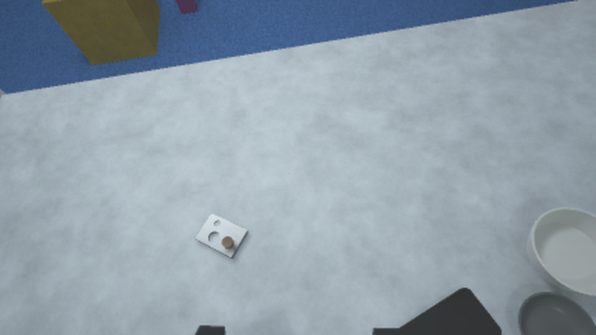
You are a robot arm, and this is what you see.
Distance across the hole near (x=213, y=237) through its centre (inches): 0.8
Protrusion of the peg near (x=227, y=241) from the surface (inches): 0.4
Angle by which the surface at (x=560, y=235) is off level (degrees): 0
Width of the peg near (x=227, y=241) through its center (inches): 0.7
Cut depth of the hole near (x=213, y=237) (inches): 0.2
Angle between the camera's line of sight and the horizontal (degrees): 60
